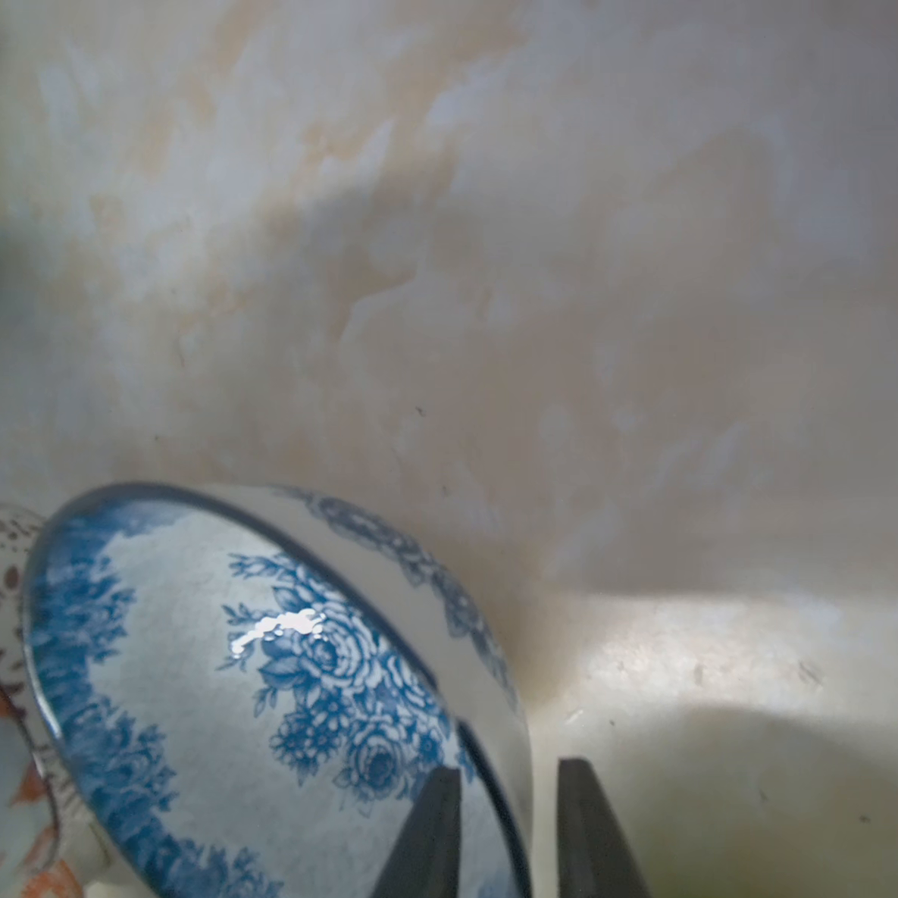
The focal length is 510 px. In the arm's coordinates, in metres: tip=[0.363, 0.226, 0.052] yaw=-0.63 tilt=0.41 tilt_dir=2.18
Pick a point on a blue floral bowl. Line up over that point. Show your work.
Blue floral bowl: at (262, 686)
Where the gripper would land: (562, 642)
Gap right in the image ≈ -0.070 m
Gap up in the image ≈ -0.013 m
Image right, in the arm's axes = (cos(yaw), sin(yaw)) = (cos(-0.63), sin(-0.63)) = (0.808, -0.589)
Image up, in the arm's axes = (-sin(yaw), cos(yaw)) = (0.589, 0.808)
Move = gap right * image right + gap up * image up = -0.070 * (0.808, -0.589) + (-0.013) * (0.589, 0.808) = (-0.064, 0.031) m
New position = tip + move = (0.363, 0.226) + (-0.064, 0.031) = (0.299, 0.257) m
Length of the move = sqrt((-0.064)^2 + 0.031^2) = 0.071 m
Already lined up (within 0.02 m)? 0.071 >= 0.02, so no
